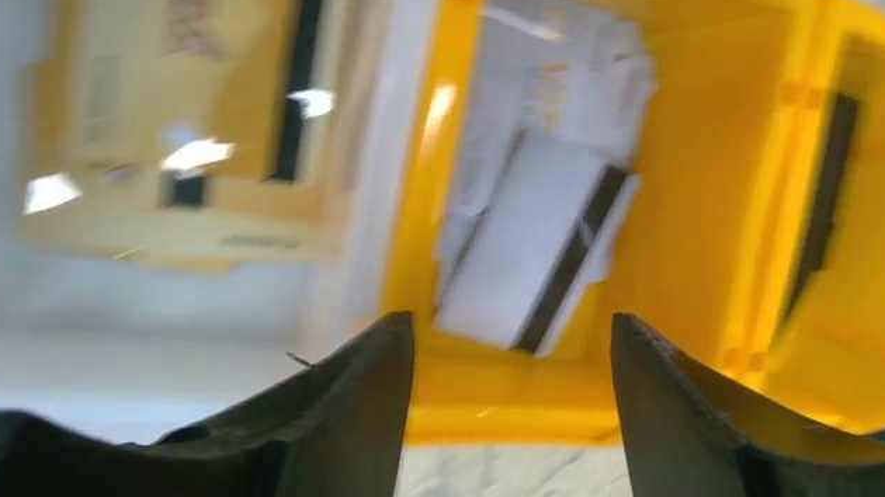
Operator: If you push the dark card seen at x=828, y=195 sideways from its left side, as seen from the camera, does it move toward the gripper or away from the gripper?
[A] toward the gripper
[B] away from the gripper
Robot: B
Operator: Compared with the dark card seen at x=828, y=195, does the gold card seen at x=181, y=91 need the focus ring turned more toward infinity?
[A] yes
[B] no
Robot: B
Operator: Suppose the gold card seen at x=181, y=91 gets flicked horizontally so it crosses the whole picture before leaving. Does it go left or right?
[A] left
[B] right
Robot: B
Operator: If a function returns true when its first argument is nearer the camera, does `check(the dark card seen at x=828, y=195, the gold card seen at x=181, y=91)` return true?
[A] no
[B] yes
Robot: A
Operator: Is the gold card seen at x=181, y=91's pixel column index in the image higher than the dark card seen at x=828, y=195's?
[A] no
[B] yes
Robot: A
